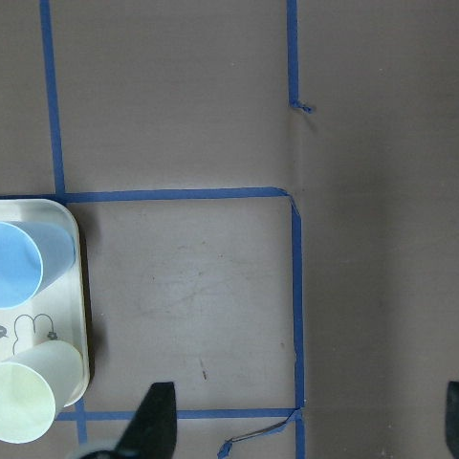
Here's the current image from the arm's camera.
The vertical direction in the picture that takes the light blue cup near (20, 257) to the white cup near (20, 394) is down.
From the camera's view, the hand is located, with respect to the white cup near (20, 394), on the right.
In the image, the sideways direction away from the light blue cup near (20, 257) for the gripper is right.
